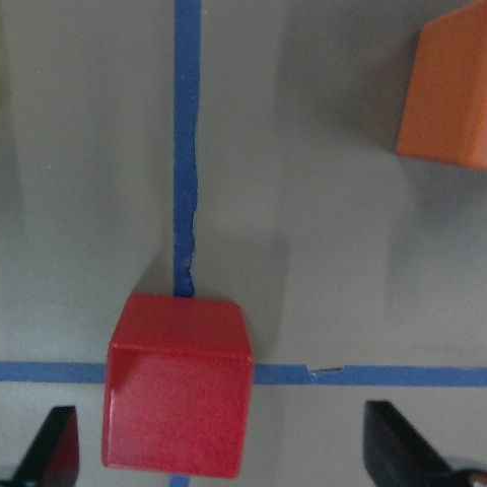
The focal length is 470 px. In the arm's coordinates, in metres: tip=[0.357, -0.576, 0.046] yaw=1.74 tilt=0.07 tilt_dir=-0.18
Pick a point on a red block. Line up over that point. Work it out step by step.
Red block: at (179, 369)
Where the gripper would land: (217, 414)
Gap right in the image ~ -0.012 m
Gap up in the image ~ 0.017 m
Image right, in the arm's axes = (cos(yaw), sin(yaw)) = (cos(1.74), sin(1.74)) = (-0.168, 0.986)
Image up, in the arm's axes = (-sin(yaw), cos(yaw)) = (-0.986, -0.168)
Move = gap right * image right + gap up * image up = -0.012 * (-0.168, 0.986) + 0.017 * (-0.986, -0.168) = (-0.015, -0.015) m
New position = tip + move = (0.357, -0.576) + (-0.015, -0.015) = (0.342, -0.591) m
Length of the move = sqrt((-0.015)**2 + (-0.015)**2) = 0.021 m
Lined up to begin with (within 0.02 m)? 0.021 >= 0.02, so no
